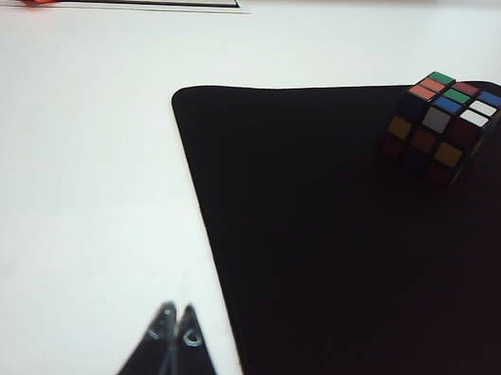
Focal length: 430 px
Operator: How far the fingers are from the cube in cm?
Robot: 26.5 cm.
